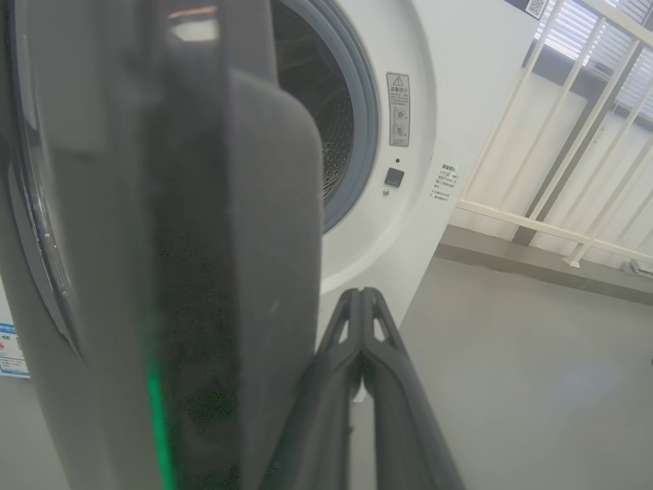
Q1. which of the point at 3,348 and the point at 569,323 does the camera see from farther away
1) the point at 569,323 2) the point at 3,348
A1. 1) the point at 569,323

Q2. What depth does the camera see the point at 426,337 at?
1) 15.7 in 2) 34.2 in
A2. 2) 34.2 in

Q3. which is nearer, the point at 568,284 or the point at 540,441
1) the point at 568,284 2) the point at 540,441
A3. 2) the point at 540,441

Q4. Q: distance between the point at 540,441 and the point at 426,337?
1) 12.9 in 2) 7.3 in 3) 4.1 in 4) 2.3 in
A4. 1) 12.9 in

